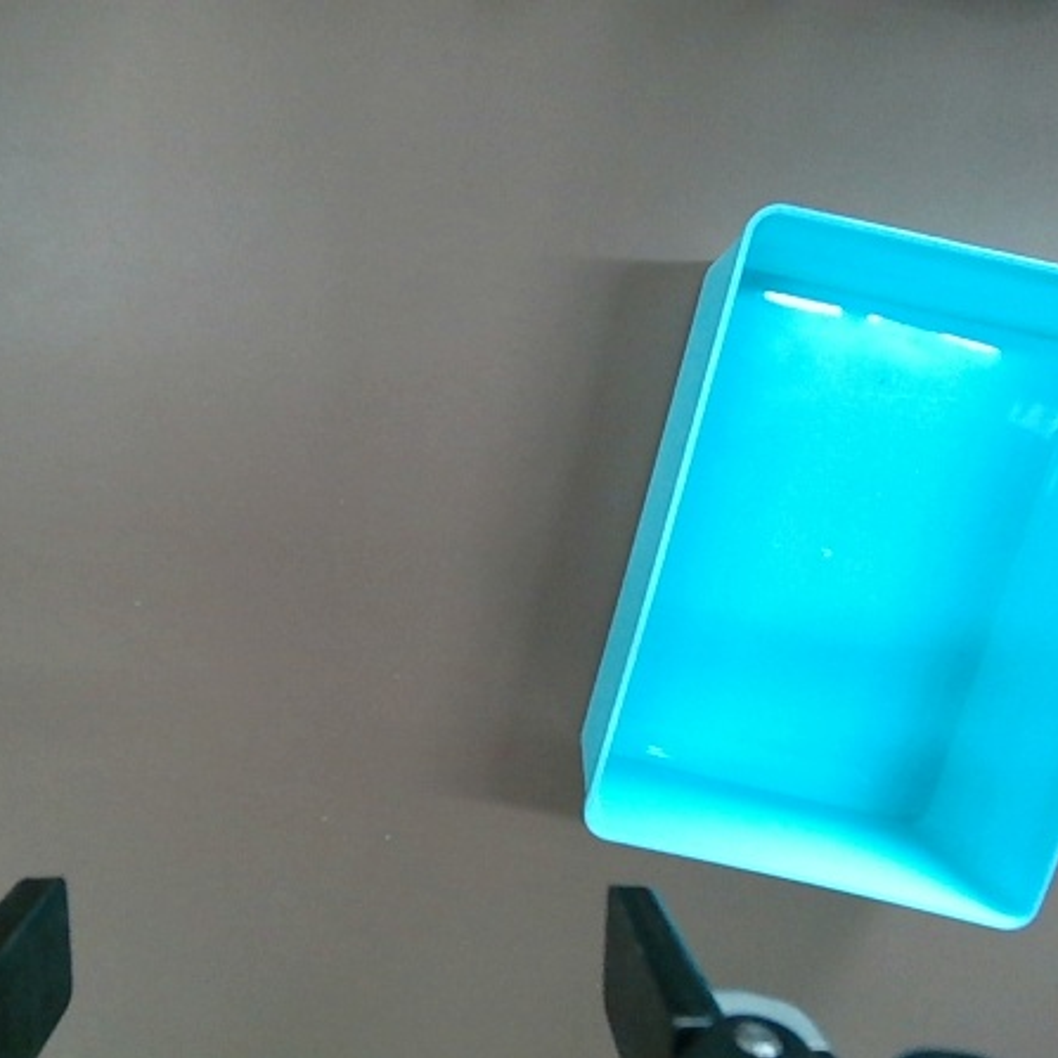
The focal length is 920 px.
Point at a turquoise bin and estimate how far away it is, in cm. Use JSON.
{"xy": [881, 626], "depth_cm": 54.9}
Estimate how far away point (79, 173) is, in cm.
52.7
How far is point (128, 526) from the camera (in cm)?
56.4
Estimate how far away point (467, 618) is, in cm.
56.3
